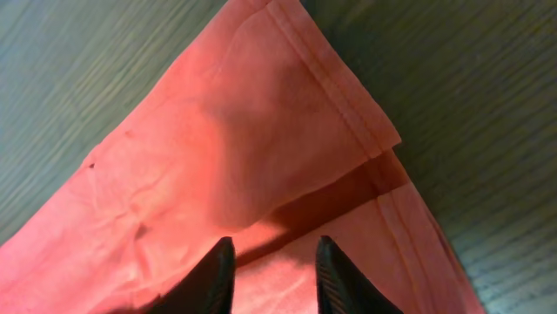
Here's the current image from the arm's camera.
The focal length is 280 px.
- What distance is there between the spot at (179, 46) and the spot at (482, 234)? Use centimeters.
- I'd say 18.3 cm.
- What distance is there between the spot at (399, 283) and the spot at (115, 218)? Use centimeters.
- I'd say 16.6 cm.
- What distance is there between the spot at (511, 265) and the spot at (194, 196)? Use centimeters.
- I'd say 14.5 cm.
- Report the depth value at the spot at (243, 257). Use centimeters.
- I'd say 14.4 cm.
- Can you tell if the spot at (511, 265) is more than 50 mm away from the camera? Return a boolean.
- true
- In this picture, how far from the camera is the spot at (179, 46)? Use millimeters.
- Looks like 173 mm.
